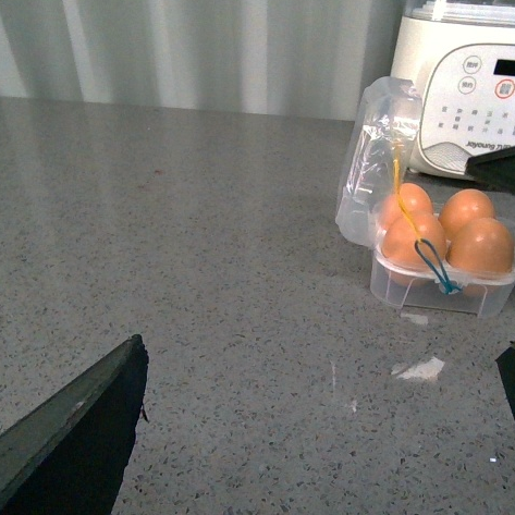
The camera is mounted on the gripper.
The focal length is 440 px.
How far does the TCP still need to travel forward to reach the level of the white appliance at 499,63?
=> 0.388 m
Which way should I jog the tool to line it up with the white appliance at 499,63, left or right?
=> Right
